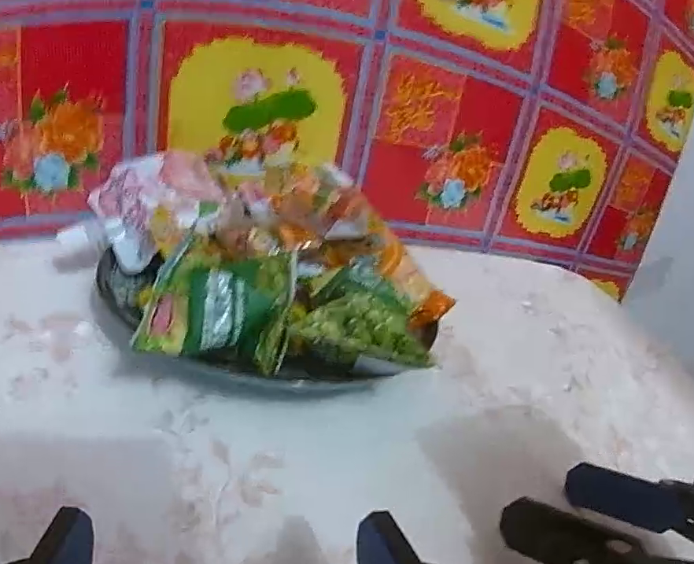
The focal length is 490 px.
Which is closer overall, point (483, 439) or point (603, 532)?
point (603, 532)

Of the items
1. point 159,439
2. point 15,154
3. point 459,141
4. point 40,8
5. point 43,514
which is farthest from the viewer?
point 459,141

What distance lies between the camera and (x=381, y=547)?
9.6 centimetres

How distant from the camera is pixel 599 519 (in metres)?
0.179

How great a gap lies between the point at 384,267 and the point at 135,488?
141mm

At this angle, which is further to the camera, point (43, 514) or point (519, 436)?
point (519, 436)

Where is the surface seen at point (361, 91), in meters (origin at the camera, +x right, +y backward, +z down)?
(0.016, -0.314, -0.131)

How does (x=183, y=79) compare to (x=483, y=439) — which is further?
(x=183, y=79)

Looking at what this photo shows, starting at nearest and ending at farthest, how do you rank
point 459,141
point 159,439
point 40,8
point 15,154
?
point 159,439 → point 40,8 → point 15,154 → point 459,141

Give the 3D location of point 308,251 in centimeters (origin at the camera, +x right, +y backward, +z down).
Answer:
(-1.7, -21.9, -1.4)

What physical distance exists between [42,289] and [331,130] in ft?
0.689

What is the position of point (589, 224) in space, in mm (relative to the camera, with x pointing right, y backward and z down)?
(264, -472, -73)

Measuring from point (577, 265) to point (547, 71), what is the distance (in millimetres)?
224

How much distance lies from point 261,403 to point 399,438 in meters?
0.059

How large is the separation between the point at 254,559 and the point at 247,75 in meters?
0.265

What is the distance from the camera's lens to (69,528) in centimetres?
8.2

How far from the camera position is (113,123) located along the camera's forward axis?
0.847 ft

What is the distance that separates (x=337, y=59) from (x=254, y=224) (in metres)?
0.142

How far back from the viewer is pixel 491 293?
34.3cm

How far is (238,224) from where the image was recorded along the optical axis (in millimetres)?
238

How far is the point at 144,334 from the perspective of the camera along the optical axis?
0.506ft

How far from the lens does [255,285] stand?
0.179 m

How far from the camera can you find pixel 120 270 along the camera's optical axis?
8.85 inches
